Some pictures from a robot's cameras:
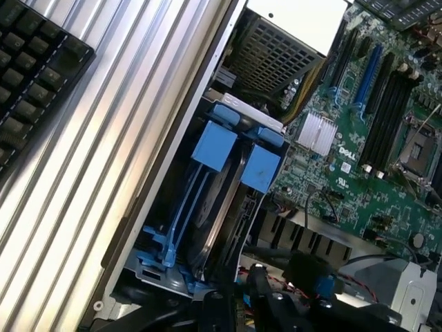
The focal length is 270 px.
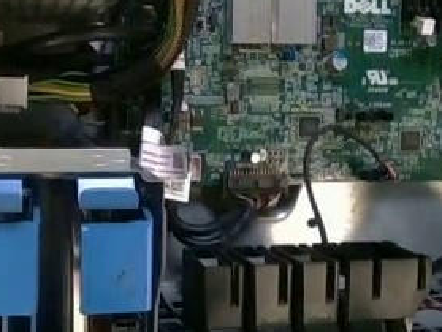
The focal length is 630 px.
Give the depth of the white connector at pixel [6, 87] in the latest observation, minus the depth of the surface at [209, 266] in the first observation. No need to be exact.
3 centimetres.

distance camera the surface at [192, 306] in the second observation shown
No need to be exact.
Approximately 26 centimetres.

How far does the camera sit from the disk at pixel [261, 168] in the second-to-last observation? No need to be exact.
Approximately 17 centimetres.

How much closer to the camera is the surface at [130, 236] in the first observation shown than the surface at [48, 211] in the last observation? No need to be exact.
4 centimetres.

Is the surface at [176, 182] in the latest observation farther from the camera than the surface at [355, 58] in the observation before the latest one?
No.

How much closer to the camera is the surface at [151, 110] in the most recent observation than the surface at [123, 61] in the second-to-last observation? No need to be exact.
5 centimetres.

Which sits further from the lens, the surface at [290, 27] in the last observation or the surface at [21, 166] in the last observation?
The surface at [290, 27] in the last observation.

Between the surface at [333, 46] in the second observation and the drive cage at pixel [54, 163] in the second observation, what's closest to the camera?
The drive cage at pixel [54, 163] in the second observation.

